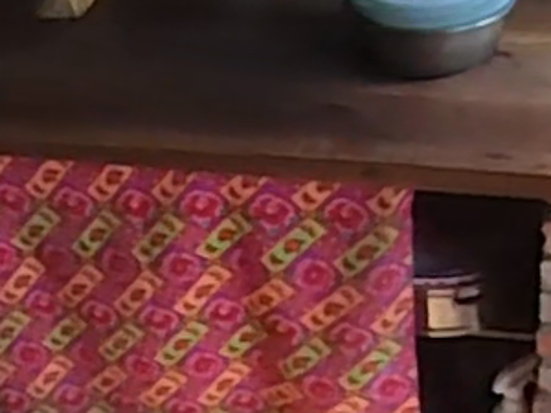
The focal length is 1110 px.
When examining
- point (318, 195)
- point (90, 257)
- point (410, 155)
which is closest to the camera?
point (410, 155)

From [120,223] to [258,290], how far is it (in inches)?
9.17

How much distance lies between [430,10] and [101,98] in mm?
499

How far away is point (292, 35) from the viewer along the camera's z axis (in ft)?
5.755

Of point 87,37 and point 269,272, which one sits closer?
point 269,272

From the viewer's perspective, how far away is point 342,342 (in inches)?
65.48

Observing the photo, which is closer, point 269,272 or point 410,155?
point 410,155

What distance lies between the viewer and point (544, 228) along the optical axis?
1473 mm

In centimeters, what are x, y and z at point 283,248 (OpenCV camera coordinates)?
(1.2, 6.1, 161.4)

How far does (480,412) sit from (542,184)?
1.883ft

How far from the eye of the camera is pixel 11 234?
1779 millimetres

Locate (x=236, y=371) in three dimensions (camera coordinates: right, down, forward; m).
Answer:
(-0.065, 0.272, 1.844)

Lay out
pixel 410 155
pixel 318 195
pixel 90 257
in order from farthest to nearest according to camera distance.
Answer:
pixel 90 257 → pixel 318 195 → pixel 410 155

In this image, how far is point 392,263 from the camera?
1.591 metres

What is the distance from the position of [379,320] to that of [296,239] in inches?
6.87

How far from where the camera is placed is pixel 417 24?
149.3 centimetres

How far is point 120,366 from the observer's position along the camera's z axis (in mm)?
1868

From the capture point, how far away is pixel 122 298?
5.820ft

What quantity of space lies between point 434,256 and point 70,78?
1.998 ft

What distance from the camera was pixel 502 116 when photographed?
145.1 cm

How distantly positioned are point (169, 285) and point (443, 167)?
0.532 meters

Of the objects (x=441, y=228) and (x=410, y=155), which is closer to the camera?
(x=410, y=155)

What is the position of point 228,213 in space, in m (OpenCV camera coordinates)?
(-0.068, 0.011, 1.614)
